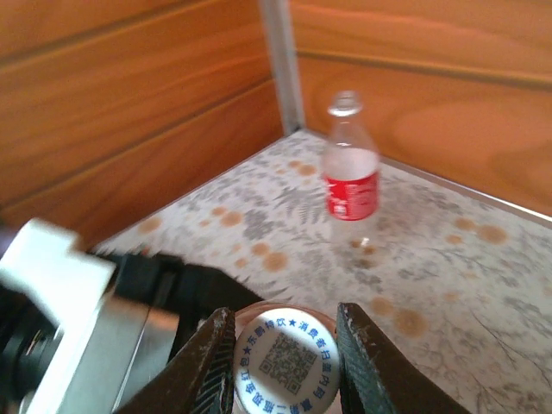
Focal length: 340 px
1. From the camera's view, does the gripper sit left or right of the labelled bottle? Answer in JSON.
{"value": "left"}
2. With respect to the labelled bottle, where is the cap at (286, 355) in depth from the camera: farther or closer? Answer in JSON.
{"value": "closer"}
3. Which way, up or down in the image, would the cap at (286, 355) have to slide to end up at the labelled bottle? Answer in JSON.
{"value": "up"}
